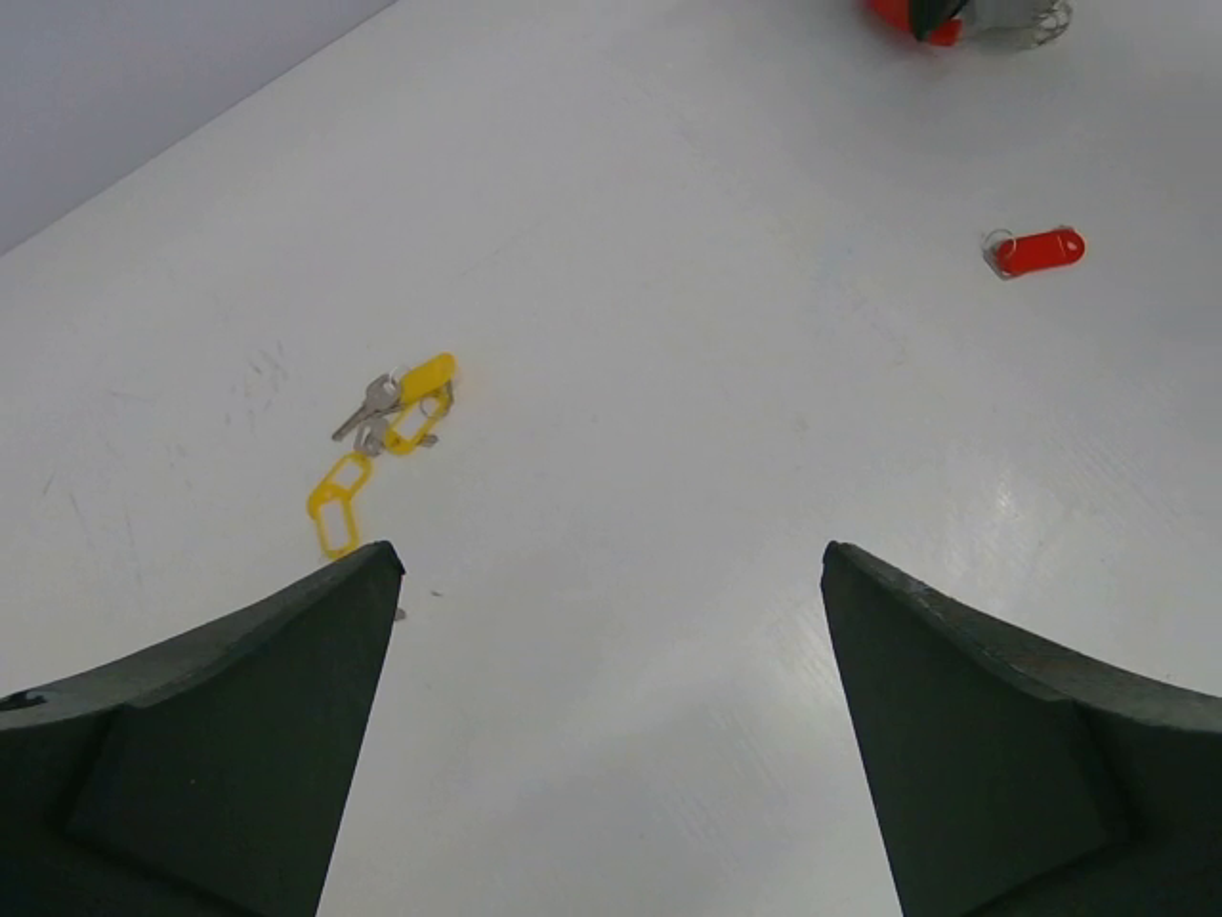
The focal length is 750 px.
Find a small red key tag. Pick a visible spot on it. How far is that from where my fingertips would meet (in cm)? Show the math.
Where the fingertips would meet: at (607, 557), depth: about 14.9 cm
Small red key tag: at (1020, 256), depth: about 42.9 cm
Forward = object depth - fingertip depth = 42.9 - 14.9 = 28.0 cm
Right of the fingertips: about 23.6 cm
Down from the fingertips: about -14.0 cm
Straight-line distance = sqrt(forward^2 + right^2 + down^2) = sqrt(28.0^2 + 23.6^2 + (-14.0)^2) = 39.2 cm
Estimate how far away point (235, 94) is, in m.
0.57
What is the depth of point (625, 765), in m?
0.38
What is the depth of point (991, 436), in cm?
40.3
